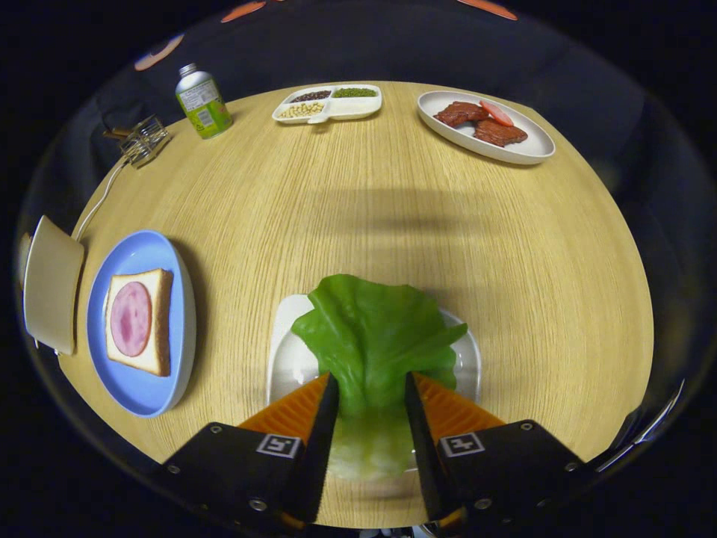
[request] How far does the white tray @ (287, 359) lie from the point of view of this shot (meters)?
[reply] 0.152 m
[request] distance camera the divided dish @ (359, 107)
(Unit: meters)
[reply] 0.268 m
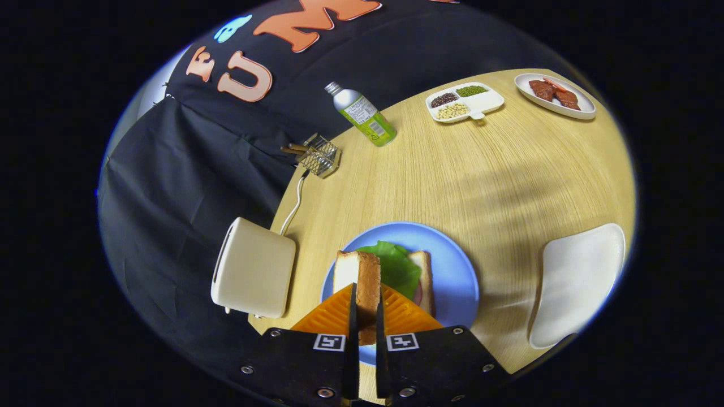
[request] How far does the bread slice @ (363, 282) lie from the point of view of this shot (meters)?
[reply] 0.121 m
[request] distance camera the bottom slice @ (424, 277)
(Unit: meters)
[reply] 0.177 m
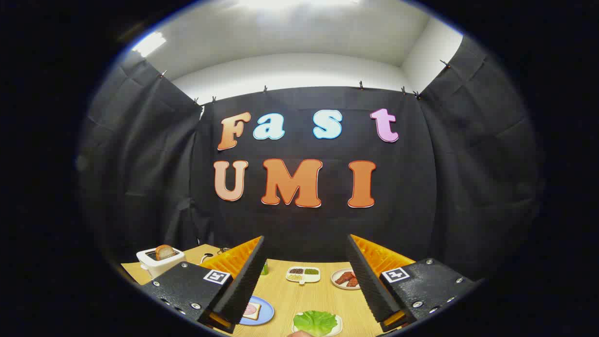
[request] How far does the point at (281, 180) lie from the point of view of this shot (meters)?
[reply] 0.982 m
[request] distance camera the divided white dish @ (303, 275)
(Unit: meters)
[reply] 0.582 m
